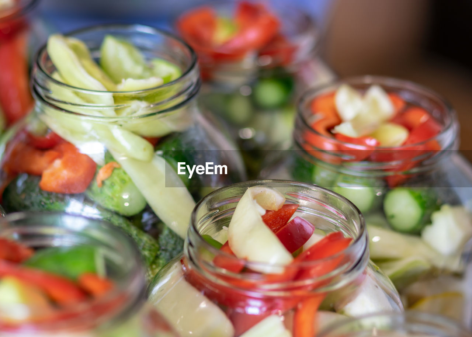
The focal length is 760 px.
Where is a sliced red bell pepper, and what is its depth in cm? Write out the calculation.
Location: (322, 253)
Opposite edges: (296, 279), (344, 237)
Span in the image = √((344 − 296)² + (279 − 237)²) = 64 px
Physical span ≈ 2.8 cm
Distance from the camera = focal length × physical span / span in the image = 760 × 2.8 / 64 = 33.2 cm
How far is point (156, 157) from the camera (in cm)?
39.4
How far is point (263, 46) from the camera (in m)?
0.574
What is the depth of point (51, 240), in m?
0.307
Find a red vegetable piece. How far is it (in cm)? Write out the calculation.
Location: (68, 171)
Opposite edges: (42, 189), (89, 157)
Span in the image = √((89 − 42)² + (189 − 157)²) = 57 px
Physical span ≈ 3.0 cm
Distance from the camera = focal length × physical span / span in the image = 760 × 3.0 / 57 = 40.0 cm
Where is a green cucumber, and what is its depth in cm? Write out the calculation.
Location: (68, 260)
Opposite edges: (25, 261), (104, 261)
Span in the image = 104 − 25 = 79 px
Physical span ≈ 3.0 cm
Distance from the camera = focal length × physical span / span in the image = 760 × 3.0 / 79 = 28.9 cm
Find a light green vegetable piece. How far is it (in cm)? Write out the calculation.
Location: (121, 60)
Opposite edges: (101, 44), (144, 77)
Span in the image = √((144 − 101)² + (77 − 44)²) = 54 px
Physical span ≈ 3.1 cm
Distance from the camera = focal length × physical span / span in the image = 760 × 3.1 / 54 = 43.6 cm
